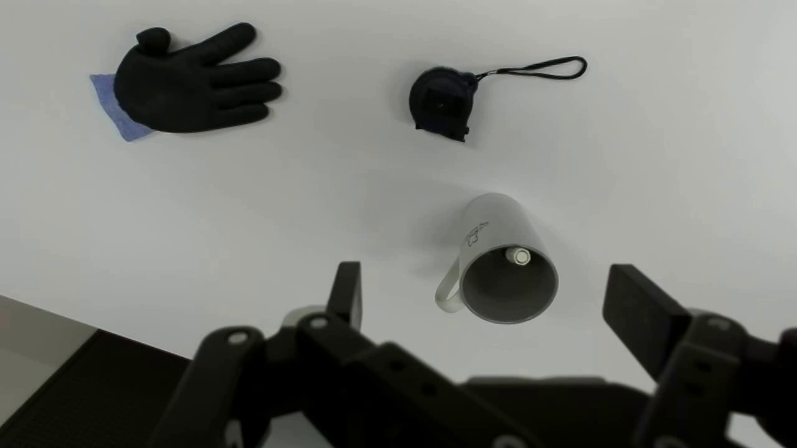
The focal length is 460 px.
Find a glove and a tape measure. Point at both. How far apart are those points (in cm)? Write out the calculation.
Glove: pixel (180, 93), depth ≈ 44.7 cm
Tape measure: pixel (442, 99), depth ≈ 42.4 cm
Difference across the image ≈ 25.4 cm
Depth difference = 44.7 - 42.4 = 2.3 cm
Straight-line distance = sqrt(difference across the image^2 + depth difference^2) = sqrt(25.4^2 + 2.3^2) = 25.5 cm
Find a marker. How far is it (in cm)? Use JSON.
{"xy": [518, 256], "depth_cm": 37.0}
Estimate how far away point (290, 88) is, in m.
0.458
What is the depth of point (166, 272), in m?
0.574
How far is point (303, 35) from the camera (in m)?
0.433
